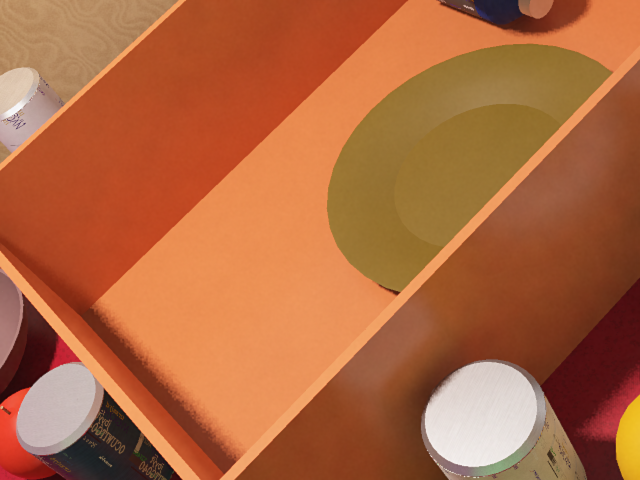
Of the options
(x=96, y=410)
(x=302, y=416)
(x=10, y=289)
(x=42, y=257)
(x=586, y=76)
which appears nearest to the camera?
(x=302, y=416)

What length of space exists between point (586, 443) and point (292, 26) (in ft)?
1.550

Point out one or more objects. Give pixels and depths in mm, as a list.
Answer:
- can [496, 427]: 579 mm

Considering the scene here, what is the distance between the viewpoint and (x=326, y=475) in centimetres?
60.7

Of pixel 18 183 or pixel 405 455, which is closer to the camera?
pixel 405 455

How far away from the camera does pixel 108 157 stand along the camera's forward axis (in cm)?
89.0

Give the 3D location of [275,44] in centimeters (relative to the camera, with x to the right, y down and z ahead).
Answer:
(-4.1, -17.8, 94.5)

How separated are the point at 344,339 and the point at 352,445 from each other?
196 mm

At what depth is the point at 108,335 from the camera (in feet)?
3.001

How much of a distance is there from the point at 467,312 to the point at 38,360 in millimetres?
472

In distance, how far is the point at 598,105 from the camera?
0.611 meters

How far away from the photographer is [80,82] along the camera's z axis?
151.7 cm

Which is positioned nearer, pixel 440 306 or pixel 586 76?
pixel 440 306

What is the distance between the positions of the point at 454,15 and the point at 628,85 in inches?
14.92

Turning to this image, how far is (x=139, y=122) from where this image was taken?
35.18 inches

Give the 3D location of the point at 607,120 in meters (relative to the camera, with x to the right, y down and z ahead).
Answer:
(0.173, -0.072, 0.623)

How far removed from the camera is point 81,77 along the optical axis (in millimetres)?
1512

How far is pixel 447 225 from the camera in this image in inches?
32.29
